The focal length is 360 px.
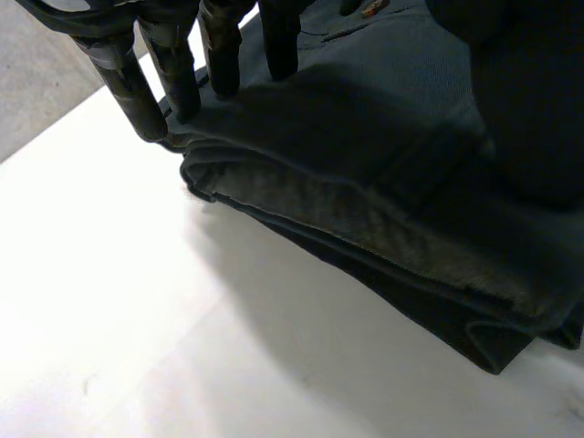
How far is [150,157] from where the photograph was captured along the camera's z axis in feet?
0.973

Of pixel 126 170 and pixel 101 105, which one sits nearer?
pixel 126 170

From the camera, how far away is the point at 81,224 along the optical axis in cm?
27.2

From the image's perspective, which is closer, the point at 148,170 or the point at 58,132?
the point at 148,170

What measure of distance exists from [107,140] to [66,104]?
256 mm

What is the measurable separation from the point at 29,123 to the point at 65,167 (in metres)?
0.239

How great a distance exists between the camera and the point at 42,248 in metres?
0.274

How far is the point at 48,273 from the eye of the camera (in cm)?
24.7

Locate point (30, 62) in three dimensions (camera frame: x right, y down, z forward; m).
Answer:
(-0.375, -0.229, 0.508)

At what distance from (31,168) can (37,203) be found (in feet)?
0.418

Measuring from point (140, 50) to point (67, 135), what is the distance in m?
0.214

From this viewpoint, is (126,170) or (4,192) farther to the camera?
(4,192)

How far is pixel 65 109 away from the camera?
1.818 feet

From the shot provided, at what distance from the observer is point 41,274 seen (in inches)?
9.84

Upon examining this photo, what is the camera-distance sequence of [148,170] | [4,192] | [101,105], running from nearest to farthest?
[148,170], [4,192], [101,105]

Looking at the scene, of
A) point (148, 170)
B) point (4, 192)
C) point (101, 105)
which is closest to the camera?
point (148, 170)

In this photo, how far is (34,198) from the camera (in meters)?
0.353

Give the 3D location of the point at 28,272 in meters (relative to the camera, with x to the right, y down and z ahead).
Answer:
(-0.192, 0.037, 0.259)

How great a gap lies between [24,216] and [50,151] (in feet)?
0.493

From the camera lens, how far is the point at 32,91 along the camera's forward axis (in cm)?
52.1

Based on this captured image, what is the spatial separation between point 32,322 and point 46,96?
1.485 feet

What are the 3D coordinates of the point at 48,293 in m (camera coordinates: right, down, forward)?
(-0.160, 0.047, 0.233)

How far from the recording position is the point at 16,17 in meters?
0.483
